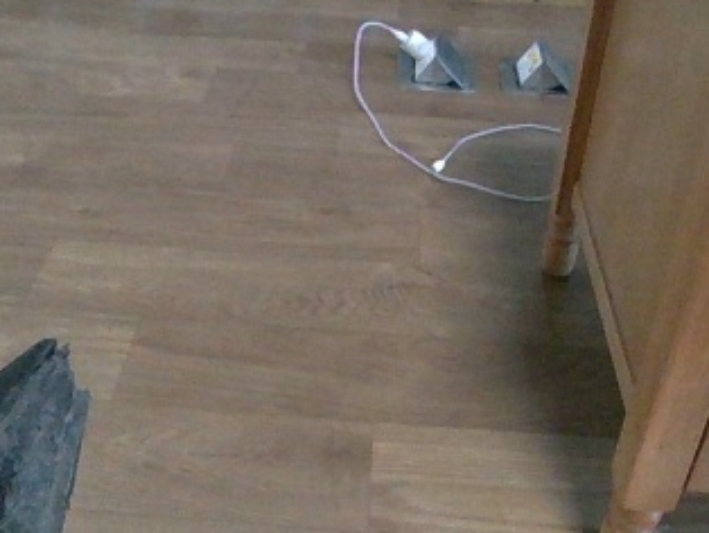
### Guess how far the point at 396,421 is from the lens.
836 mm.

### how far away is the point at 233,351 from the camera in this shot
904 mm.

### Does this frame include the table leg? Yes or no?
Yes.

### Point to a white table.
No white table in view.

